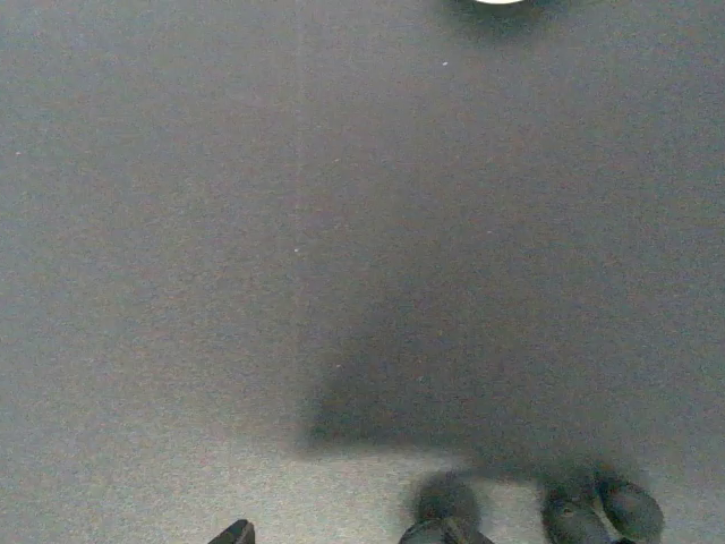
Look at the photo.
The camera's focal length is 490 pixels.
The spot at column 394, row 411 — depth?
Approximately 12.9cm.

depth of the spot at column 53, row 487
Approximately 13.5cm.

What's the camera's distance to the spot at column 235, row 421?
Approximately 13.3cm.

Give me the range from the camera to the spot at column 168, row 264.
Approximately 14.0cm.

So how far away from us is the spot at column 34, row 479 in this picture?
Approximately 13.6cm.

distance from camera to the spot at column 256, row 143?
Approximately 14.1cm.

